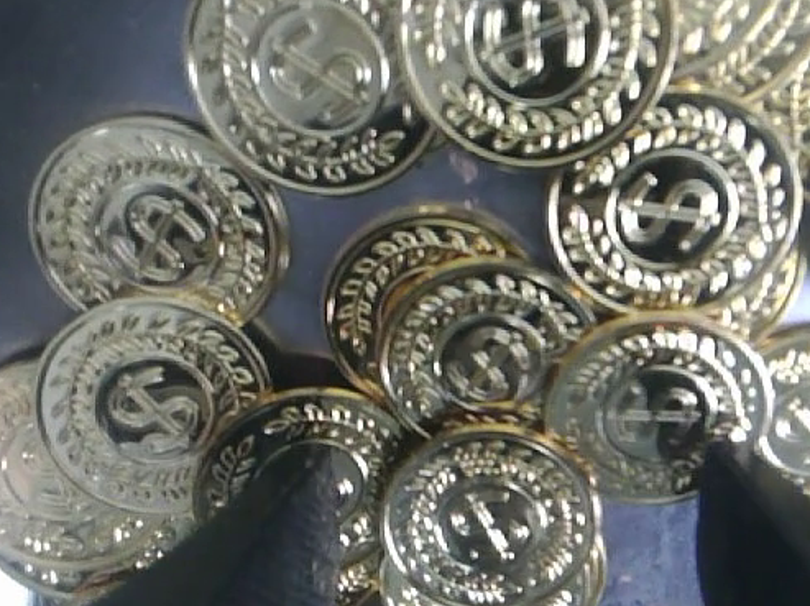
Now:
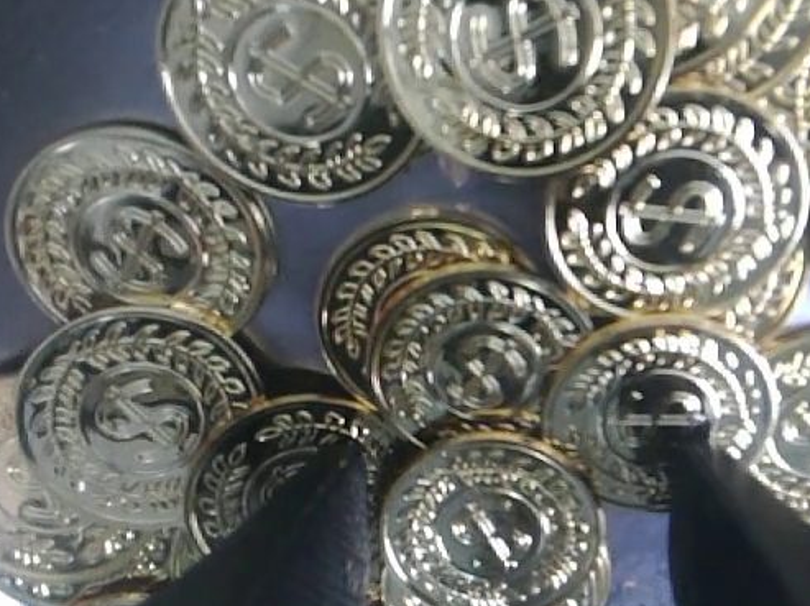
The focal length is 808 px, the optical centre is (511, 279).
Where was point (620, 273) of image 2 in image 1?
[619, 269]
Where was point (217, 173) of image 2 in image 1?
[237, 164]
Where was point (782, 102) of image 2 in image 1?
[778, 105]
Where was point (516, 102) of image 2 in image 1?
[522, 96]
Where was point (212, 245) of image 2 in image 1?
[229, 234]
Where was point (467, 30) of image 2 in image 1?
[482, 23]
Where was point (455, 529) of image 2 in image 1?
[455, 520]
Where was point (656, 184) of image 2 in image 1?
[653, 182]
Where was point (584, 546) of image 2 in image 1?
[579, 538]
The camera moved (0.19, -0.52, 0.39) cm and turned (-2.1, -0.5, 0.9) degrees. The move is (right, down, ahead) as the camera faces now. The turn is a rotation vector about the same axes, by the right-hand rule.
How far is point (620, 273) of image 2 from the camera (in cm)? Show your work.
Match in image 1: (619, 269)
Lens distortion: small
With the camera's turn undone = (619, 269) rotated by (2.1, 0.5, -0.9) degrees = (626, 238)
Disparity in y = 238 - 273 = -35 px
Pixels from centre = 238 - 279 = -41 px
Depth = (focal length * move down - pixels from centre * move ahead) / disparity = (808 * (-0.52) - (-41) * 0.39) / (-35) = (-420.16 - (-15.99)) / (-35) = -404.17 / (-35) = 11.5 cm
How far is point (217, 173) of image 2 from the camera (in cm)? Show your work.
Match in image 1: (237, 164)
Lens distortion: small
With the camera's turn undone = (237, 164) rotated by (2.1, 0.5, -0.9) degrees = (241, 138)
Disparity in y = 138 - 173 = -35 px
Pixels from centre = 138 - 279 = -141 px
Depth = (focal length * move down - pixels from centre * move ahead) / disparity = (808 * (-0.52) - (-141) * 0.39) / (-35) = (-420.16 - (-54.99)) / (-35) = -365.17 / (-35) = 10.4 cm
